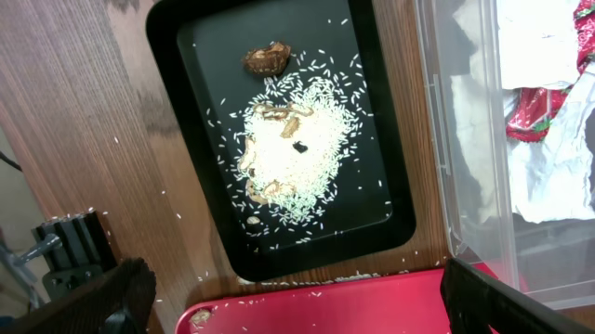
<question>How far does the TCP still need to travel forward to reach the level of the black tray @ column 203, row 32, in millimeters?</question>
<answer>About 239 millimeters along the axis.</answer>
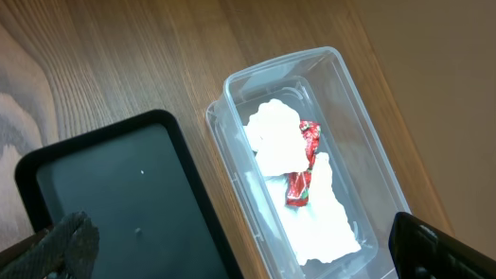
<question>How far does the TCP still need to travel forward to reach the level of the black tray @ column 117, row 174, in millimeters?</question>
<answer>About 252 millimeters along the axis.</answer>
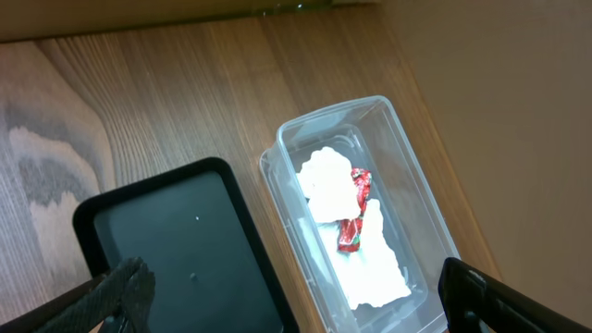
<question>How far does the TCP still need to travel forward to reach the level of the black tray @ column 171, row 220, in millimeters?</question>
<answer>About 252 millimeters along the axis.</answer>
